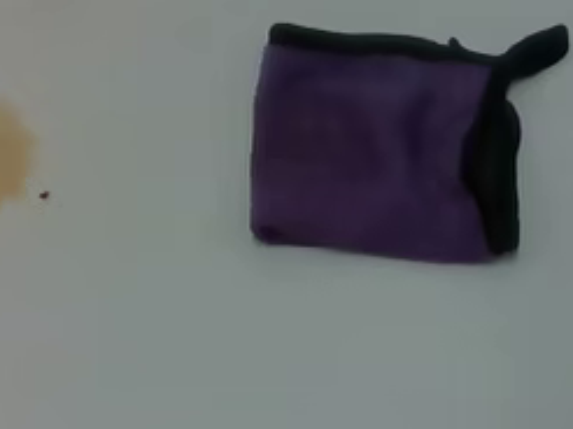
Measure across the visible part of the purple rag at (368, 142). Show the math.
True size ≈ 11.3 cm
Edge pixels: (255, 142), (518, 144)
Apparent size = √((518 − 255)² + (144 − 142)²) = 263 px
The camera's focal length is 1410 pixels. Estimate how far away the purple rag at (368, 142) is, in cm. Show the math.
Depth = focal length × true size ÷ apparent size = 1410 × 11.3 ÷ 263 = 60.6 cm
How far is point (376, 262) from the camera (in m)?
0.58
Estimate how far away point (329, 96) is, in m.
0.61
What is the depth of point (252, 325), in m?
0.57
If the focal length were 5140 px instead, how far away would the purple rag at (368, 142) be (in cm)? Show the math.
Depth = focal length × true size ÷ apparent size = 5140 × 11.3 ÷ 263 = 220.8 cm
